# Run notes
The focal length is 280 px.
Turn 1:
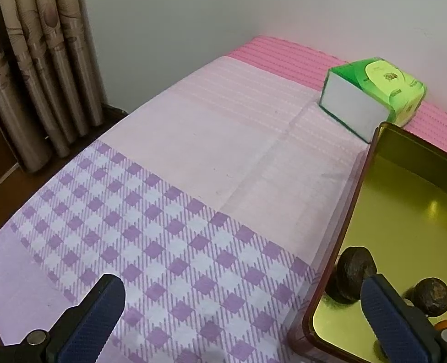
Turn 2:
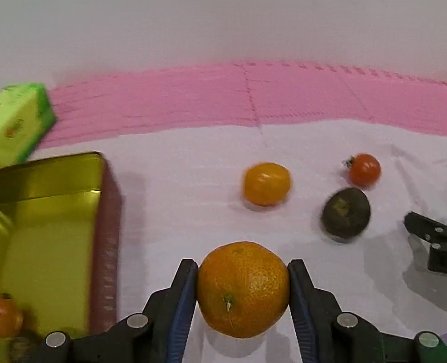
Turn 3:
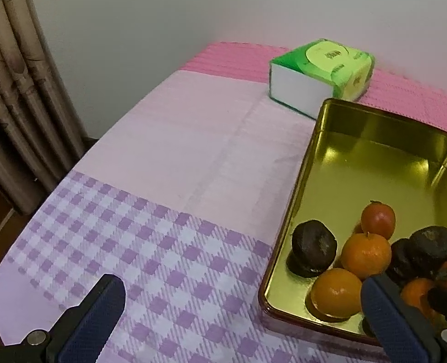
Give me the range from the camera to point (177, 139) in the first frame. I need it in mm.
300 millimetres.
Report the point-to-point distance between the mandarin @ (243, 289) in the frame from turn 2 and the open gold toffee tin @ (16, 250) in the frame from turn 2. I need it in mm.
224 millimetres.
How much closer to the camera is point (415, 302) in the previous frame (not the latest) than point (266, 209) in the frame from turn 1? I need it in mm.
73 millimetres.
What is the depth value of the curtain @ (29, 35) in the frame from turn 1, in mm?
634 millimetres.
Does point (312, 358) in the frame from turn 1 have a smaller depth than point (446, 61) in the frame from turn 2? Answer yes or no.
Yes.
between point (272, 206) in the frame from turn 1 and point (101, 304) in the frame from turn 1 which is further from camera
Point (272, 206) in the frame from turn 1.
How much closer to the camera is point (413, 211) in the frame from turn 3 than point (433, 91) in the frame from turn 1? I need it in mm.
141 millimetres.
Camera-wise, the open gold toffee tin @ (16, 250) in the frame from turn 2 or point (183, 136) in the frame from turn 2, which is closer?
The open gold toffee tin @ (16, 250) in the frame from turn 2.
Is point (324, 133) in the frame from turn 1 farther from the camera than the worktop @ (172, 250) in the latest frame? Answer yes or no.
Yes.
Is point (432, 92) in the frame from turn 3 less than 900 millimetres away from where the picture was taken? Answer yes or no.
Yes.
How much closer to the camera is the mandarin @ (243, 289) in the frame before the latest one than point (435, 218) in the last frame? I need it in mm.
127 millimetres.
